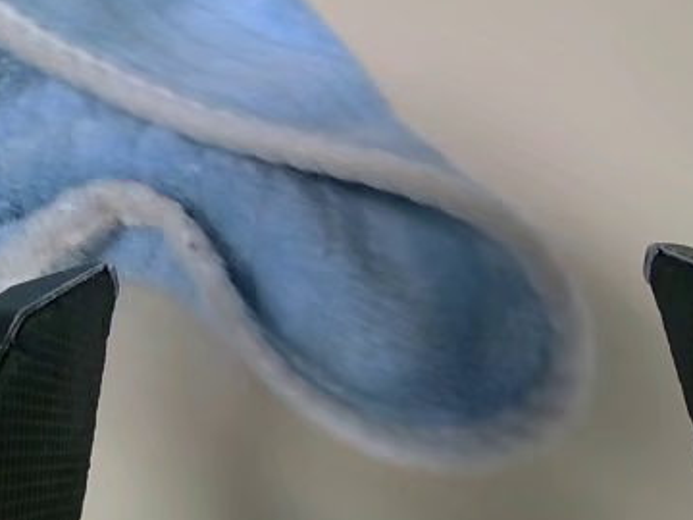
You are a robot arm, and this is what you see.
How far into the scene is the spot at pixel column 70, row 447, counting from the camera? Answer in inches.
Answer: 3.2 in.
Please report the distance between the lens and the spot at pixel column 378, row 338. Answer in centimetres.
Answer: 13.8 cm.
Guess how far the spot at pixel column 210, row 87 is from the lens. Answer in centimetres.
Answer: 16.2 cm.
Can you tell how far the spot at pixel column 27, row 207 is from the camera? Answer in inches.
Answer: 5.6 in.
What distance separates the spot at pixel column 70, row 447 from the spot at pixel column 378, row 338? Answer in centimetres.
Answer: 6.7 cm.
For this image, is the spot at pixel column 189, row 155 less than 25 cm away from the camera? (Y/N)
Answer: Y.
